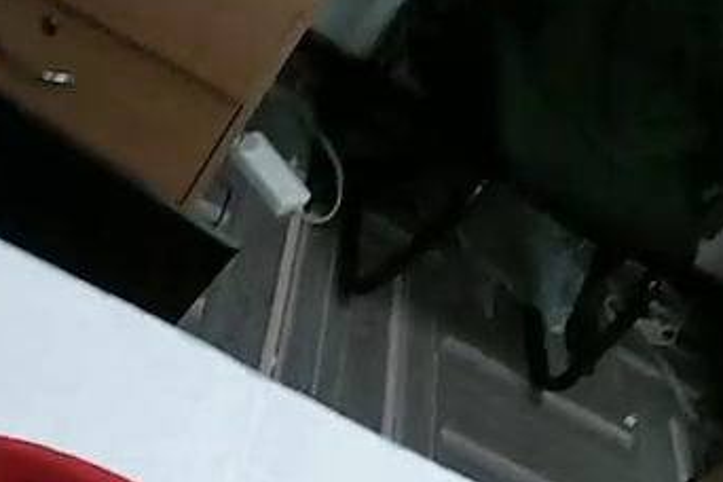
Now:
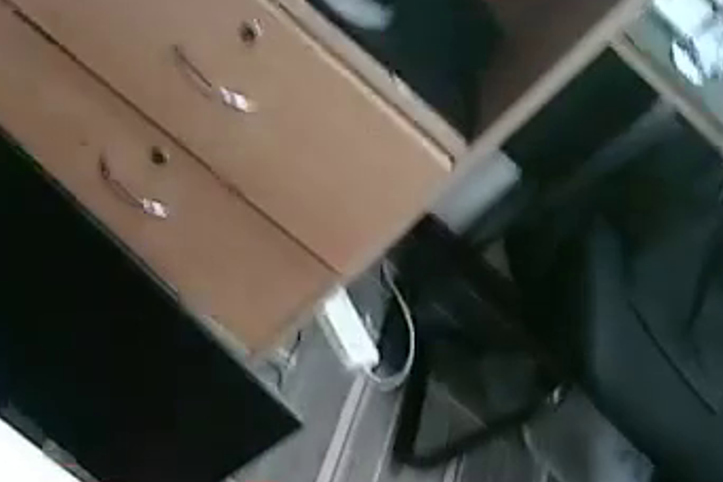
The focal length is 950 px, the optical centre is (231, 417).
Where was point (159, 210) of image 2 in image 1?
[61, 79]
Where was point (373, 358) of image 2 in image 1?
[303, 199]
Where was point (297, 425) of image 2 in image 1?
[236, 252]
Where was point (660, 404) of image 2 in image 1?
[576, 178]
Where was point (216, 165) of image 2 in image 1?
[106, 21]
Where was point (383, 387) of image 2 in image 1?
[319, 226]
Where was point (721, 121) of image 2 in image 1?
out of view
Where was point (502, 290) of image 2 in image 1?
[416, 106]
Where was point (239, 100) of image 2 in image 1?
out of view
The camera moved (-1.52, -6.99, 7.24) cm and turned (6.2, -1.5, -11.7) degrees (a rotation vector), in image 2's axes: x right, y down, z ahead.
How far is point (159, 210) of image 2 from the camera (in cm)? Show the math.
Same point in image 1: (61, 79)
Lens distortion: small
Without the rotation = (61, 79) rotated by (-6.2, 1.5, 11.7) degrees = (151, 168)
Shift in y = 168 - 210 = -42 px
Pixels from centre = 168 - 417 = -249 px
Depth = (focal length * move down - pixels from centre * move ahead) / shift = (950 * (-6.99) - (-249) * 7.24) / (-42) = (-6640.5 - (-1802.76)) / (-42) = -4837.74 / (-42) = 115.2 cm
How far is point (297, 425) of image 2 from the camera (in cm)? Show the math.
Same point in image 1: (236, 252)
Lens distortion: small
Without the rotation = (236, 252) rotated by (-6.2, 1.5, 11.7) degrees = (283, 362)
Shift in y = 362 - 425 = -63 px
Pixels from centre = 362 - 417 = -55 px
Depth = (focal length * move down - pixels from centre * move ahead) / shift = (950 * (-6.99) - (-55) * 7.24) / (-63) = (-6640.5 - (-398.2)) / (-63) = -6242.3 / (-63) = 99.1 cm
